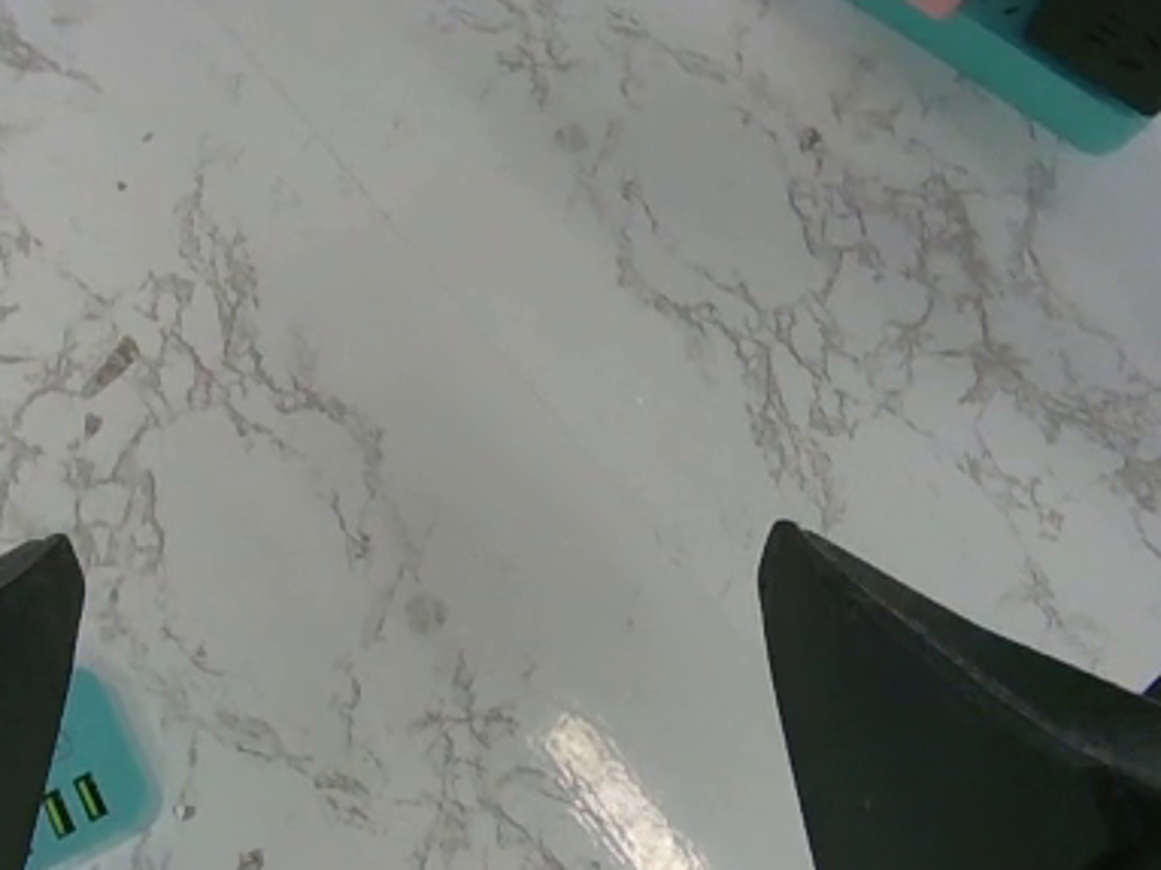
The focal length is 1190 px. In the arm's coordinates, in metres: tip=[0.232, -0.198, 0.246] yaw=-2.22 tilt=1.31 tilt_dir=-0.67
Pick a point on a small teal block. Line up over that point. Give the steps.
Small teal block: at (980, 40)
Going straight down, the gripper lands at: (356, 793)
Gap right in the picture ≈ 0.240 m
Gap up in the picture ≈ 0.285 m
Picture right, in the arm's axes = (cos(yaw), sin(yaw)) = (cos(-2.22), sin(-2.22)) = (-0.605, -0.797)
Picture up, in the arm's axes = (-sin(yaw), cos(yaw)) = (0.797, -0.605)
Move = gap right × picture right + gap up × picture up = 0.240 × (-0.605, -0.797) + 0.285 × (0.797, -0.605) = (0.082, -0.364) m
Target = tip + move = (0.232, -0.198) + (0.082, -0.364) = (0.314, -0.562) m
Distance to move = √(0.082² + (-0.364)²) = 0.373 m
Lined up already (within 0.02 m)? 0.373 ≥ 0.02, so no
